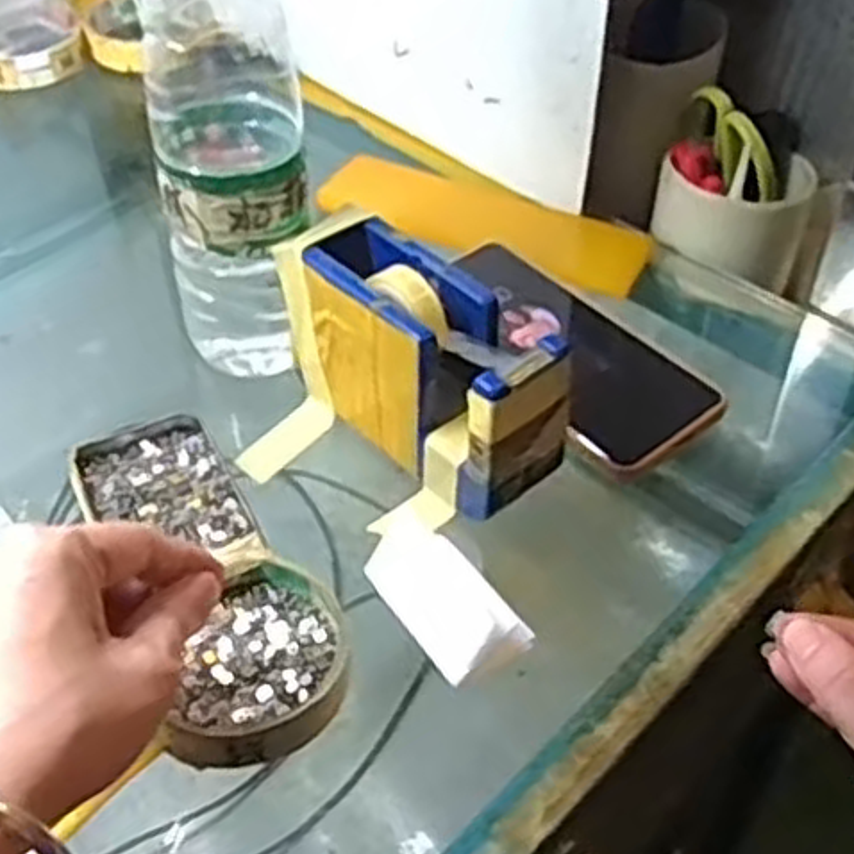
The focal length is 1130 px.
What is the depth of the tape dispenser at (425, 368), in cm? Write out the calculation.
Endpoints: (283, 250), (561, 463)
Physical span ≈ 15.1 cm
Span in the image = sqrt((561 - 283)^2 + (463 - 250)^2) = 350 px
Depth = focal length * physical span / span in the image = 1130 * 15.1 / 350 = 48.8 cm
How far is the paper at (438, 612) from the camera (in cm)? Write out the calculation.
Endpoints: (381, 534), (497, 666)
Physical span ≈ 6.7 cm
Span in the image = sqrt((497 - 381)^2 + (666 - 534)^2) = 176 px
Depth = focal length * physical span / span in the image = 1130 * 6.7 / 176 = 43.0 cm
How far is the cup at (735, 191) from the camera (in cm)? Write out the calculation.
Endpoints: (665, 156), (813, 219)
Physical span ≈ 8.8 cm
Span in the image = sqrt((813 - 665)^2 + (219 - 156)^2) = 161 px
Depth = focal length * physical span / span in the image = 1130 * 8.8 / 161 = 61.8 cm
